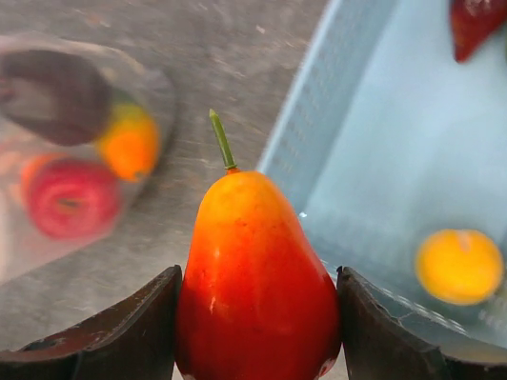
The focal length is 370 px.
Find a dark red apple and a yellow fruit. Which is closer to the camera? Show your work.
Dark red apple: pixel (72, 192), depth ≈ 30.8 cm
Yellow fruit: pixel (458, 262), depth ≈ 26.5 cm
Depths: 26.5 < 30.8
Closer to the camera: yellow fruit
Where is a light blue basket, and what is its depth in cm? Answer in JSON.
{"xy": [399, 143], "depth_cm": 33.2}
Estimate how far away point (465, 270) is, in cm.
26.4
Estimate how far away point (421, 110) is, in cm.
32.8
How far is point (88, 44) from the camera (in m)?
0.433
